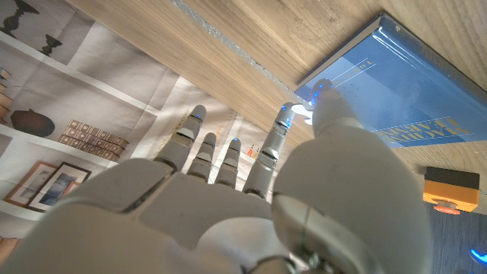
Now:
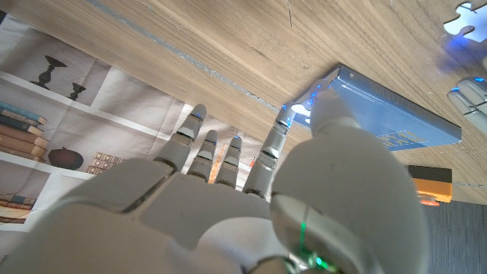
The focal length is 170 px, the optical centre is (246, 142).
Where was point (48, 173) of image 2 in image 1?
[9, 138]
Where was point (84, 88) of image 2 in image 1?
[60, 43]
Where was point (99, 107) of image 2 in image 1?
[77, 68]
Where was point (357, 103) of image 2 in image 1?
[394, 74]
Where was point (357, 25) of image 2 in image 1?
out of view
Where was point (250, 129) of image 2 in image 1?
[251, 112]
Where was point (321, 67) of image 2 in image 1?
[354, 18]
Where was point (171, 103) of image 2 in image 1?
[163, 73]
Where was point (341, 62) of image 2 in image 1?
[385, 8]
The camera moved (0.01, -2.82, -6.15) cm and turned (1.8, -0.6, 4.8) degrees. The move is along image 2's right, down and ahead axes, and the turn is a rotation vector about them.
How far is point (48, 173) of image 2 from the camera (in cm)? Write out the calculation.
In image 1: (9, 138)
Lens distortion: small
Without the rotation = (9, 138) rotated by (-1.8, 0.6, -4.8) degrees = (15, 163)
Shift in x = 15 − 48 = -33 px
Pixels from centre = 15 − 246 = -231 px
Depth = (focal length × move right − pixels from centre × move ahead) / shift = (170 × 0.01 − (-231) × (-6.15)) / (-33) = (1.7 − 1420.65) / (-33) = -1418.95 / (-33) = 43.0 cm
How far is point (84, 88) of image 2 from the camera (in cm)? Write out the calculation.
In image 1: (60, 43)
Lens distortion: small, but non-square pixels can throw off triangulation
Estimated depth ≈ 47.9 cm
